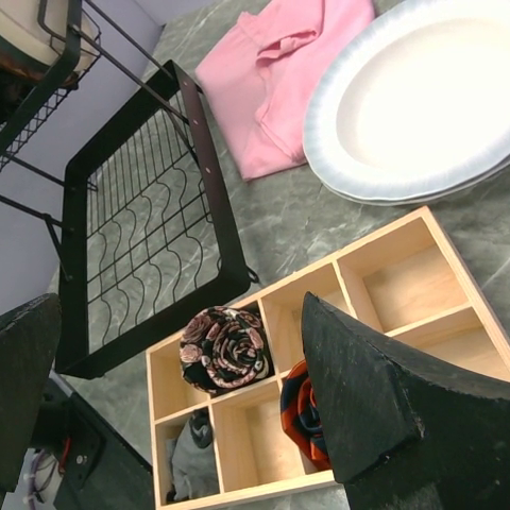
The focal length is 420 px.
Query: From the tips of the fingers, how far forward along the approach axis is the white plate at pixel 414,116 in millimetres? No need to be exact. Write numbers in words.
Result: two hundred fifty-four millimetres
Query: How far should you strafe to line up with the white plate at pixel 414,116 in millimetres? No need to be exact. Write numbers in words.
Result: right by two hundred three millimetres
